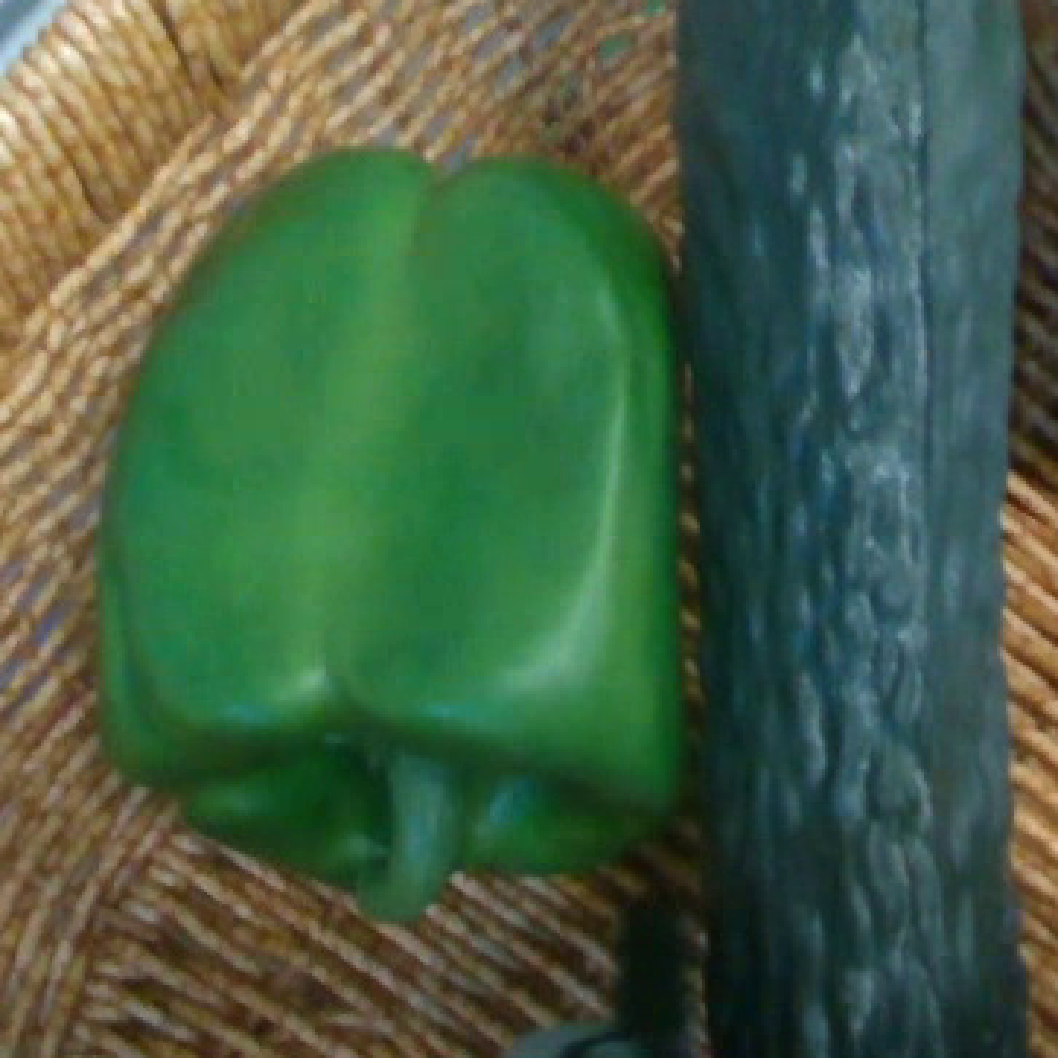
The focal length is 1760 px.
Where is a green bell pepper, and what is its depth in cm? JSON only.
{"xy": [406, 531], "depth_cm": 18.7}
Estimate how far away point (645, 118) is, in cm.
26.2
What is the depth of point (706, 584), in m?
0.197
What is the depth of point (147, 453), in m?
0.194
